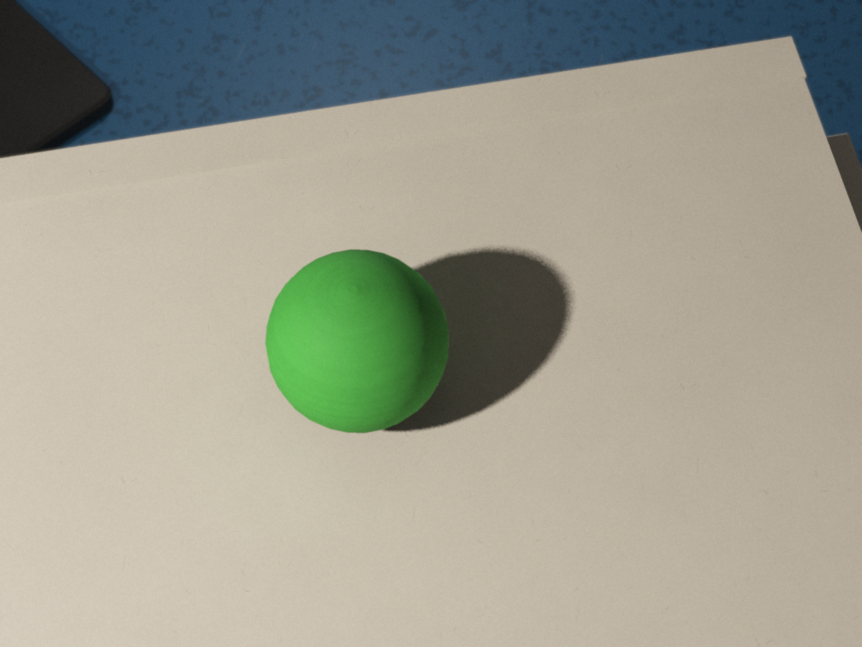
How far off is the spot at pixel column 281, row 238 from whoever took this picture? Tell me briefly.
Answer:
Maybe 463 mm.
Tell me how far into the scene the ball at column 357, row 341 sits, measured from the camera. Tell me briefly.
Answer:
Its depth is about 403 mm.
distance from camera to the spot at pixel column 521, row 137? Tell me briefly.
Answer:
I'd estimate 478 mm.
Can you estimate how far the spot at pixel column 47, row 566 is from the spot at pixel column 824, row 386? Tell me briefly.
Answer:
Roughly 176 mm in a straight line.
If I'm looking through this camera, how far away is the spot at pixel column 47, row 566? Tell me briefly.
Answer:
I'd say 417 mm.
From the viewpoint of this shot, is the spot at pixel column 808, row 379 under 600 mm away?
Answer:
yes
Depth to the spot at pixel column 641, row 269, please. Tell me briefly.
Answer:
I'd estimate 456 mm.
